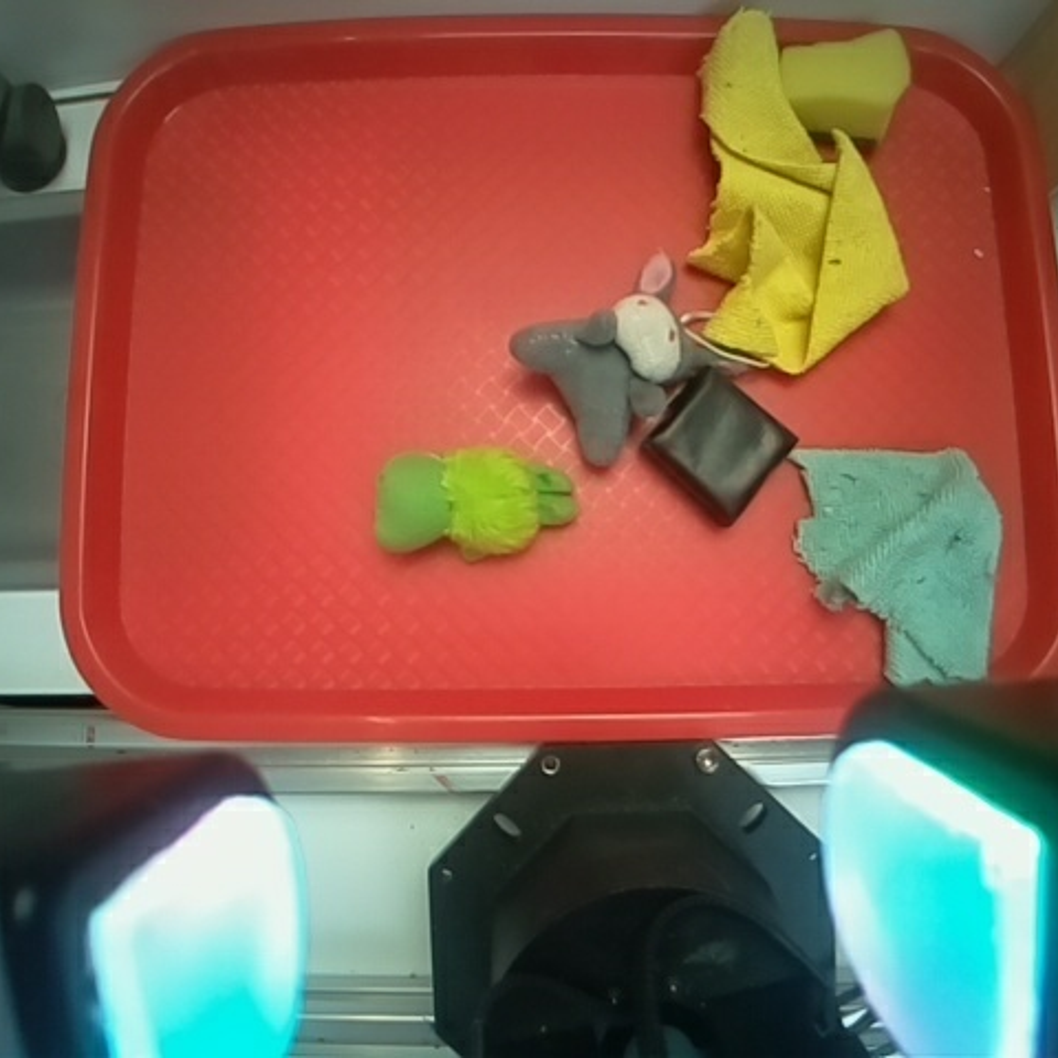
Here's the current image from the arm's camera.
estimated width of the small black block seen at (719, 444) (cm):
4.6
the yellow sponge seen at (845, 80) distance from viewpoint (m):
0.288
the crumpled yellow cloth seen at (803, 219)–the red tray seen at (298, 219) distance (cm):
21.4
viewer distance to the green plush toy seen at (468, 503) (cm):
27.4
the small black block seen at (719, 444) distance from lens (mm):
280
